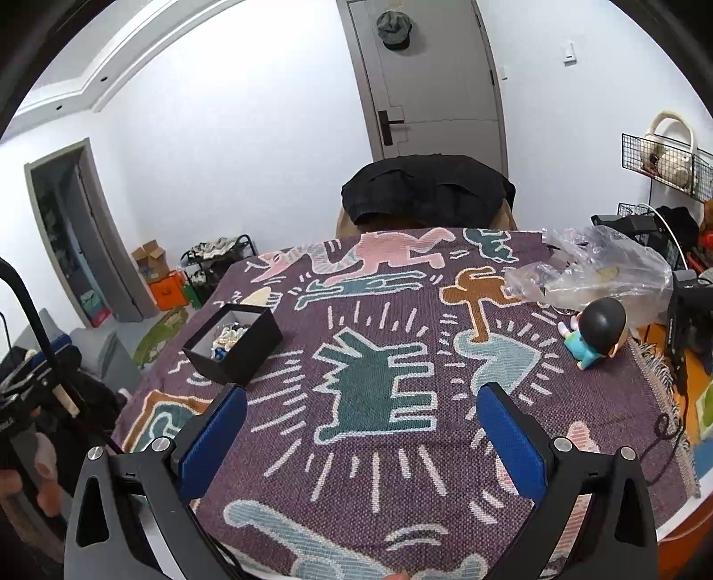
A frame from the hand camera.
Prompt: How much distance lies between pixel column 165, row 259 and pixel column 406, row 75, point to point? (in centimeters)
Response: ~252.1 cm

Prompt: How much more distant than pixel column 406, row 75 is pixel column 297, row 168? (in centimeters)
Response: ~43.9 cm

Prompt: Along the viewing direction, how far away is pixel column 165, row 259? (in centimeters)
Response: ~212.1 cm

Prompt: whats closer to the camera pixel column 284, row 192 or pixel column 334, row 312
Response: pixel column 334, row 312

